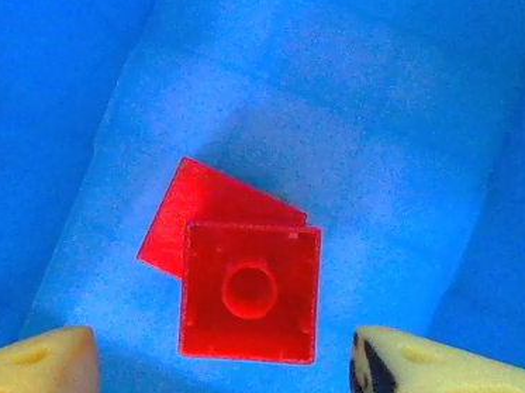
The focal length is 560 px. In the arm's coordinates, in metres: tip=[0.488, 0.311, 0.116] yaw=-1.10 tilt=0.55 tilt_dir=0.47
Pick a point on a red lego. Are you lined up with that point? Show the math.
Red lego: at (251, 275)
Spot straight below the gripper: (222, 310)
Gap right in the image: about 0.008 m
Gap up in the image: about 0.008 m
Image right, in the arm's axes = (cos(yaw), sin(yaw)) = (cos(-1.10), sin(-1.10)) = (0.454, -0.891)
Image up, in the arm's axes = (-sin(yaw), cos(yaw)) = (0.891, 0.454)
Move = gap right * image right + gap up * image up = 0.008 * (0.454, -0.891) + 0.008 * (0.891, 0.454) = (0.011, -0.003) m
Goal = tip + move = (0.488, 0.311) + (0.011, -0.003) = (0.499, 0.308) m
Length of the move = sqrt(0.011^2 + (-0.003)^2) = 0.011 m
Lined up (within 0.02 m)? 0.011 < 0.02, so yes
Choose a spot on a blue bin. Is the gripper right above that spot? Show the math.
Blue bin: at (394, 17)
Spot straight below the gripper: (222, 310)
Gap right in the image: about 0.060 m
Gap up in the image: about 0.086 m
Image right, in the arm's axes = (cos(yaw), sin(yaw)) = (cos(-1.10), sin(-1.10)) = (0.454, -0.891)
Image up, in the arm's axes = (-sin(yaw), cos(yaw)) = (0.891, 0.454)
Move = gap right * image right + gap up * image up = 0.060 * (0.454, -0.891) + 0.086 * (0.891, 0.454) = (0.104, -0.014) m
Goal = tip + move = (0.488, 0.311) + (0.104, -0.014) = (0.592, 0.297) m
Length of the move = sqrt(0.104^2 + (-0.014)^2) = 0.105 m
Lined up (within 0.02 m)? 0.105 >= 0.02, so no
